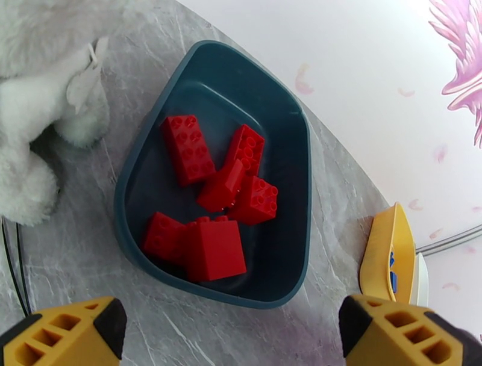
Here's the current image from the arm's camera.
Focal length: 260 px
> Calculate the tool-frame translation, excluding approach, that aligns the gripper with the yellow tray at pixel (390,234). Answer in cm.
It's 27.9 cm right and 16.3 cm down.
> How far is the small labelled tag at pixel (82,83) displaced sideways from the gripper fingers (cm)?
About 8.4 cm left, I think.
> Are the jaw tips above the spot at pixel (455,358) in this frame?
Yes.
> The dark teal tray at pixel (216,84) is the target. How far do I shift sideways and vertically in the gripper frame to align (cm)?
It's 2.2 cm left and 6.4 cm up.
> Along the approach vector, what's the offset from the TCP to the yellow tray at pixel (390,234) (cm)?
The yellow tray at pixel (390,234): 24.1 cm.
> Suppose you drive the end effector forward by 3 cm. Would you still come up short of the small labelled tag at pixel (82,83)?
yes
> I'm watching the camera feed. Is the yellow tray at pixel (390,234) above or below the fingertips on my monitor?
In the photo, the yellow tray at pixel (390,234) is above the fingertips.
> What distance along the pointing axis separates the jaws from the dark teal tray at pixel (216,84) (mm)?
Roughly 253 mm ahead of the tips.
